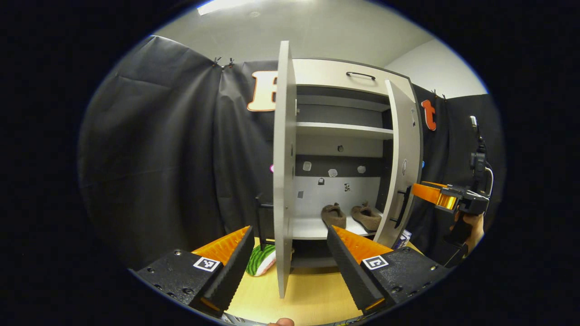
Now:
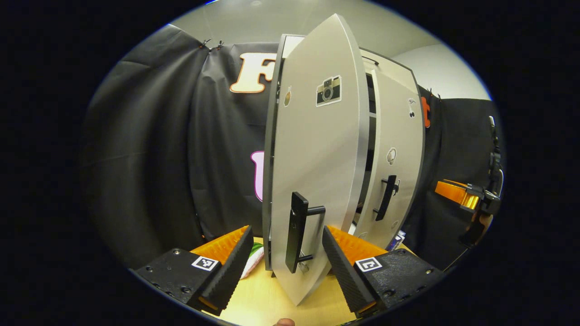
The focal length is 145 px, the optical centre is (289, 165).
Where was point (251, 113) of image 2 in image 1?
[268, 130]
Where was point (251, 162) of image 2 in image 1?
[270, 173]
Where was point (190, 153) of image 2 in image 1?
[216, 166]
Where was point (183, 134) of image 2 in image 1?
[209, 149]
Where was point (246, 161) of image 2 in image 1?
[266, 173]
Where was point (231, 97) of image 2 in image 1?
[249, 115]
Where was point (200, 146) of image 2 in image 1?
[225, 160]
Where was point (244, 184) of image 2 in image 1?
[265, 192]
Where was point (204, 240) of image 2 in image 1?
hidden
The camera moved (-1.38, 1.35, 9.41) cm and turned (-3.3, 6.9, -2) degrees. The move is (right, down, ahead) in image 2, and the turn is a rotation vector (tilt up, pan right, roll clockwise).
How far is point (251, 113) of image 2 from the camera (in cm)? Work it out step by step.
Match in image 1: (268, 130)
Lens distortion: too large to triangulate
Estimated depth ≈ 63.3 cm
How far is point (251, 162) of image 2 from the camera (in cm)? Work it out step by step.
Match in image 1: (270, 173)
Lens distortion: small
Without the rotation = (270, 173) rotated by (3.3, -6.9, 2) degrees = (252, 164)
Shift in y = 164 - 162 = 2 px, too small to triangulate
Estimated depth ≈ 67.8 cm
